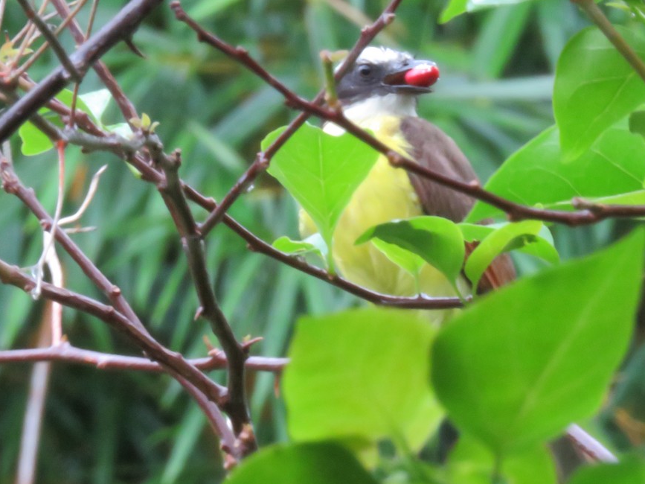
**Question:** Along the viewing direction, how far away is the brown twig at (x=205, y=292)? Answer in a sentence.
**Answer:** It's about 76.4 centimetres away.

